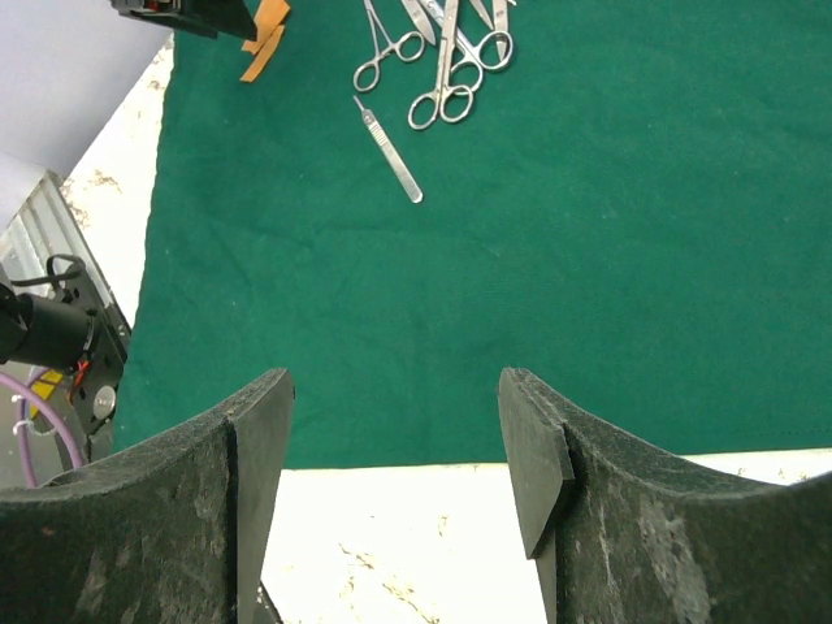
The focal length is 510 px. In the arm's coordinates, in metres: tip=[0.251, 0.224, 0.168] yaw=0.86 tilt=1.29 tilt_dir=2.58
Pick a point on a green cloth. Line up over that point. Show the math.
Green cloth: pixel (616, 237)
Going straight down, the gripper lands at: (532, 436)
Offset right in the image ≈ 0.059 m
Offset up in the image ≈ 0.103 m
Image right, in the arm's axes = (cos(yaw), sin(yaw)) = (cos(0.86), sin(0.86)) = (0.652, 0.758)
Image up, in the arm's axes = (-sin(yaw), cos(yaw)) = (-0.758, 0.652)
Move = offset right · image right + offset up · image up = 0.059 · (0.652, 0.758) + 0.103 · (-0.758, 0.652) = (-0.040, 0.112) m
Goal = tip + move = (0.251, 0.224) + (-0.040, 0.112) = (0.211, 0.336) m
Distance to move = √((-0.040)² + 0.112²) = 0.119 m
Lined up to begin with (within 0.02 m)? 0.119 ≥ 0.02, so no
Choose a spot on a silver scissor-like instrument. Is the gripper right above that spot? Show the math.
Silver scissor-like instrument: pixel (394, 46)
Going straight down, the gripper lands at: (532, 436)
Offset right in the image ≈ -0.078 m
Offset up in the image ≈ 0.308 m
Image right, in the arm's axes = (cos(yaw), sin(yaw)) = (cos(0.86), sin(0.86)) = (0.652, 0.758)
Image up, in the arm's axes = (-sin(yaw), cos(yaw)) = (-0.758, 0.652)
Move = offset right · image right + offset up · image up = -0.078 · (0.652, 0.758) + 0.308 · (-0.758, 0.652) = (-0.284, 0.142) m
Goal = tip + move = (0.251, 0.224) + (-0.284, 0.142) = (-0.033, 0.366) m
Distance to move = √((-0.284)² + 0.142²) = 0.318 m
Lined up (within 0.02 m)? 0.318 ≥ 0.02, so no
